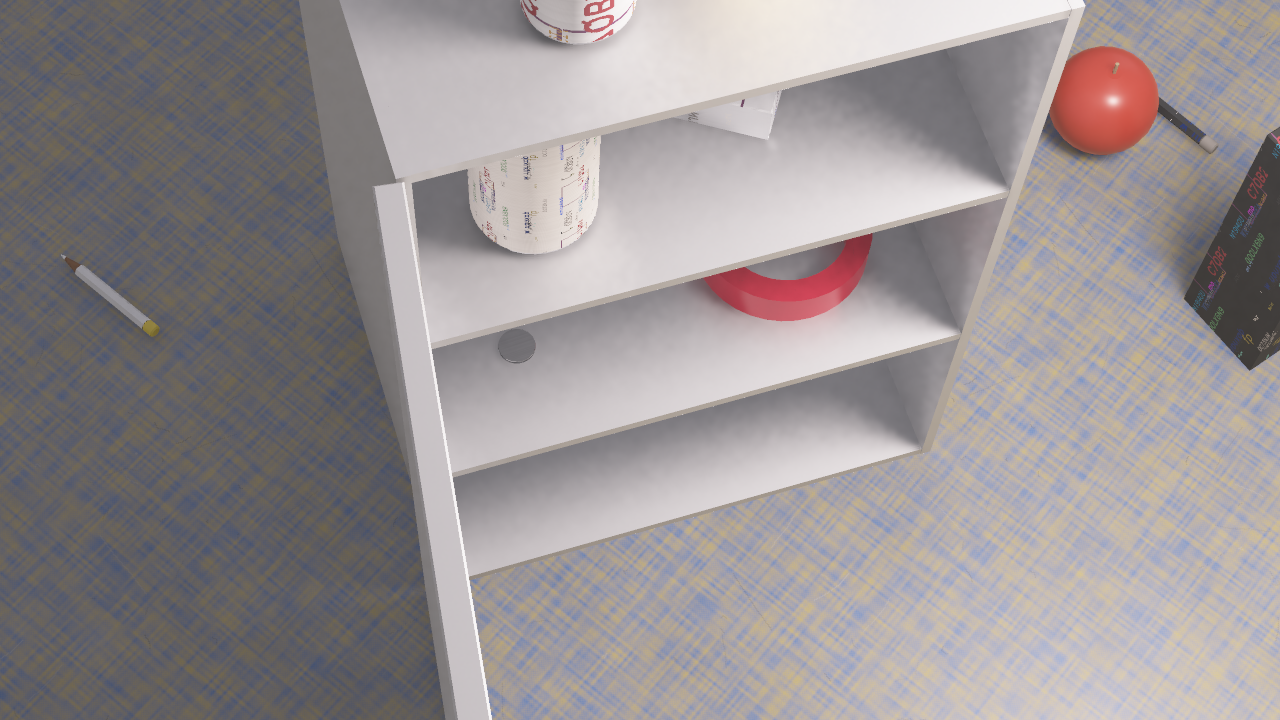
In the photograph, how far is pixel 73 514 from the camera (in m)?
1.459

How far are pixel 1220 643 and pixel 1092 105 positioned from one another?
36.8cm

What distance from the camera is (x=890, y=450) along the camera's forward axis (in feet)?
4.891

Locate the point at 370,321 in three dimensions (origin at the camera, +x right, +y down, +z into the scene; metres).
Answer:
(-0.168, -0.024, 1.446)

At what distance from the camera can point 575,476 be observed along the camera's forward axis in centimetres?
147.5

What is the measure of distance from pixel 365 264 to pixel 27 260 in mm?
311

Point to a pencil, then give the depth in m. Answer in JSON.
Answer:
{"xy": [113, 297], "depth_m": 1.521}

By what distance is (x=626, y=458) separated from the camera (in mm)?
1482

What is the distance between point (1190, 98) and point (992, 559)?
387 millimetres

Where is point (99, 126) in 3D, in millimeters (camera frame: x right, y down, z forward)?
(-370, -160, 1589)

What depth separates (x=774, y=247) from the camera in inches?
46.68

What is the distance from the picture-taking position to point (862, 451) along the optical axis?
1.490m

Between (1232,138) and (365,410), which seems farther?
(1232,138)

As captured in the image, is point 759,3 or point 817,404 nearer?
point 759,3

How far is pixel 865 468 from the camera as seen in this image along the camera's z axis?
1.491m

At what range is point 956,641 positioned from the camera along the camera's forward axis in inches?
56.71

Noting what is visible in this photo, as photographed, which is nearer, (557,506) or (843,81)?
(843,81)

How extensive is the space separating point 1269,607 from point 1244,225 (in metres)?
0.240
